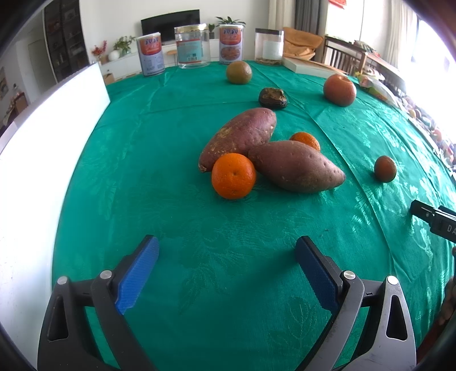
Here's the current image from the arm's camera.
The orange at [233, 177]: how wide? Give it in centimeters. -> 3.1 cm
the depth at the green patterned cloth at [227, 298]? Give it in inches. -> 3.7 in
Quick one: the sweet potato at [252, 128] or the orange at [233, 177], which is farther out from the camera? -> The sweet potato
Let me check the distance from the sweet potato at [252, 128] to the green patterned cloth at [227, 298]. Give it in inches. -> 5.0 in
